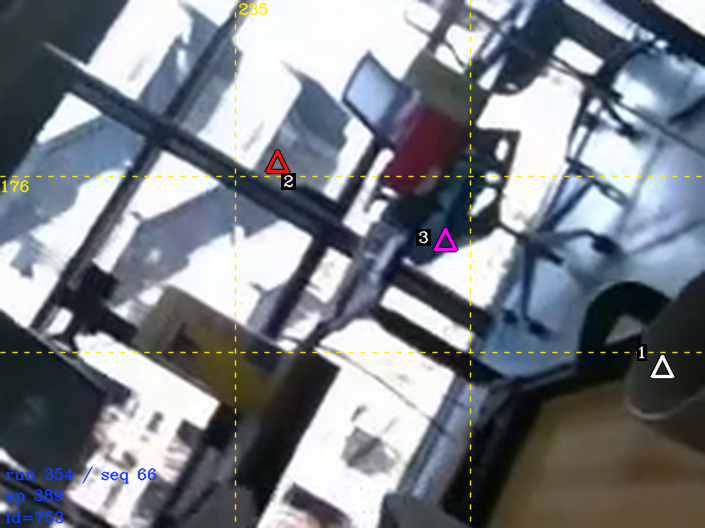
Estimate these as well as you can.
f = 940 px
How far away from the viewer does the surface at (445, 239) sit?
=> 2.80 m.
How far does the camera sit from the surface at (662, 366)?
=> 0.46 m.
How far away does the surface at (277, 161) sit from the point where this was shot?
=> 3.33 m.
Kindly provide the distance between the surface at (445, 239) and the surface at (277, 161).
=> 0.80 m.
